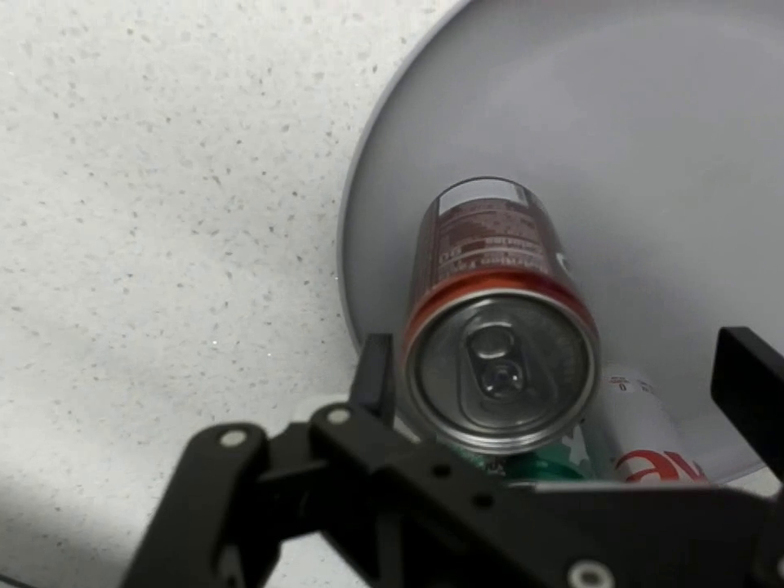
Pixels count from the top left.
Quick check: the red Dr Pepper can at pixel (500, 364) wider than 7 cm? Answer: nope
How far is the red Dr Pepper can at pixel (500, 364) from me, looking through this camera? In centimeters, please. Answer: approx. 16.4 cm
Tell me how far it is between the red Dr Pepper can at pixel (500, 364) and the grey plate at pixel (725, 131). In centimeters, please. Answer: approx. 14.9 cm
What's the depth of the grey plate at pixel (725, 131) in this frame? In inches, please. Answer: approx. 9.4 in
